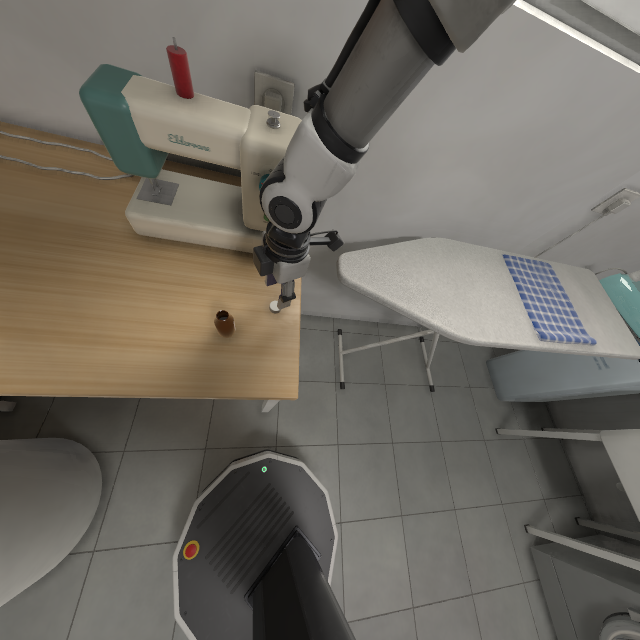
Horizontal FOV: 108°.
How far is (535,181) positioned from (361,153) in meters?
0.84

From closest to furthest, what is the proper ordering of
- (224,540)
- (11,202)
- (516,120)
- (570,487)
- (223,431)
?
(11,202) → (516,120) → (224,540) → (223,431) → (570,487)

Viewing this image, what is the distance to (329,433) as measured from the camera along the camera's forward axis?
1257 millimetres

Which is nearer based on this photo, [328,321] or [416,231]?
[416,231]

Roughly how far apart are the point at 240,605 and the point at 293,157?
121.0 centimetres

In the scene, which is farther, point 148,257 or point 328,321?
point 328,321

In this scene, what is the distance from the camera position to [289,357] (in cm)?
49.3

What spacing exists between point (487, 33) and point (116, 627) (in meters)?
1.97

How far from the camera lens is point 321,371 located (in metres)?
1.39

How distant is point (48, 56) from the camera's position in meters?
0.46

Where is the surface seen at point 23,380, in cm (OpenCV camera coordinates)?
(-47.3, 9.6, 36.7)

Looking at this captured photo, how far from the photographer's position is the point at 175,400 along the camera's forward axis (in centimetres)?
113.8

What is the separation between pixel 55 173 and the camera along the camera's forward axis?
1.739ft

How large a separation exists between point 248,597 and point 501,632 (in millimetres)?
1286

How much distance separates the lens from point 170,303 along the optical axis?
47.6 cm

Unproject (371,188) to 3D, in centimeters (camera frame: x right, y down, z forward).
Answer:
(16.0, -40.9, 71.7)

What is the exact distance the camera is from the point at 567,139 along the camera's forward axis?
0.60 m

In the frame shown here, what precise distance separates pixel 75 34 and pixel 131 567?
1569mm

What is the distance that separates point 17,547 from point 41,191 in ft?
2.92

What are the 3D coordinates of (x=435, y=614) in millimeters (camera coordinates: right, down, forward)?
(529, 1348, 1056)

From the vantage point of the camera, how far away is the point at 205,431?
1118mm

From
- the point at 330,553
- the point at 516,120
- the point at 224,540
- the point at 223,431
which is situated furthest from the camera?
the point at 223,431

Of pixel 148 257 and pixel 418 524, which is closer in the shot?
pixel 148 257
